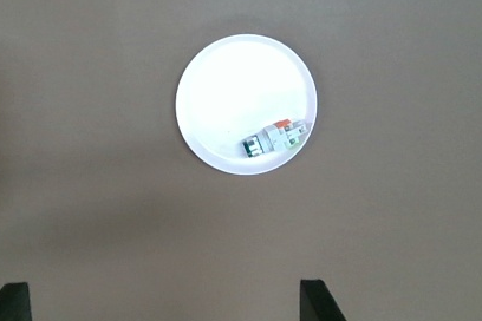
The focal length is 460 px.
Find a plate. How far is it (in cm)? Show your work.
Pixel: (246, 83)
Opposite edges: (196, 55), (295, 154)
Size in pixels = √((295 - 196)² + (154 - 55)²) = 140 px
True size ≈ 18.3 cm
Depth = focal length · true size / size in pixels = 460 · 18.3 / 140 = 60.1 cm
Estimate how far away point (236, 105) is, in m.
0.613
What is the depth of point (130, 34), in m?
0.609
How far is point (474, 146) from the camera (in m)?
0.616
